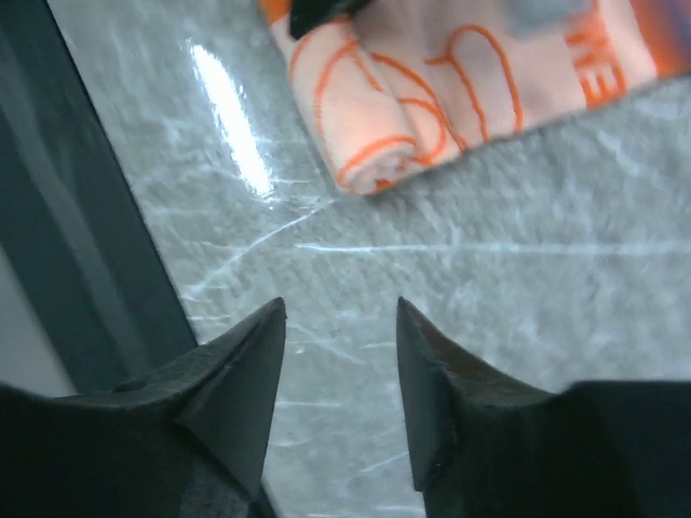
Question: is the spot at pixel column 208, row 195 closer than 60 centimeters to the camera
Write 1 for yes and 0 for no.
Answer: 1

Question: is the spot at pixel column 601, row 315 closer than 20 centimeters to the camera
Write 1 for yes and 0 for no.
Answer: 0

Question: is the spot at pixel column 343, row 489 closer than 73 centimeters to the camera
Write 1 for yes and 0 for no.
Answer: 1

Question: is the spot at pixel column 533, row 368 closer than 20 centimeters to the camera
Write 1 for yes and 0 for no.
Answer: 0

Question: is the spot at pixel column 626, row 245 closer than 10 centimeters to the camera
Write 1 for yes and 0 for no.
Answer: 0

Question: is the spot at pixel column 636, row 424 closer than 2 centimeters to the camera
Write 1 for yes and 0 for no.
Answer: 0

